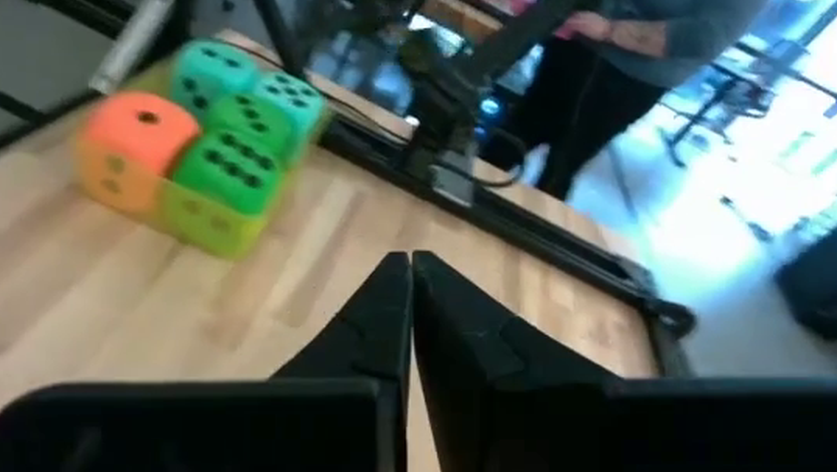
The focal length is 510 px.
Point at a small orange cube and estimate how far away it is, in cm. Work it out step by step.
Pixel: (137, 134)
Edges: (100, 201), (159, 99)
Size in pixels = sqrt((159 - 100)**2 + (201 - 99)**2) = 118 px
Physical size ~ 10.6 cm
Depth = focal length * physical size / size in pixels = 510 * 10.6 / 118 = 45.8 cm
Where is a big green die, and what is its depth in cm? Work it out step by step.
Pixel: (213, 72)
Edges: (179, 52), (230, 93)
Size in pixels = sqrt((230 - 179)**2 + (93 - 52)**2) = 65 px
Physical size ~ 7.3 cm
Depth = focal length * physical size / size in pixels = 510 * 7.3 / 65 = 57.3 cm
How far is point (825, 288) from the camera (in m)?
2.70
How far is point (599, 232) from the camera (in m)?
0.79
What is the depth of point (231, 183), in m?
0.42
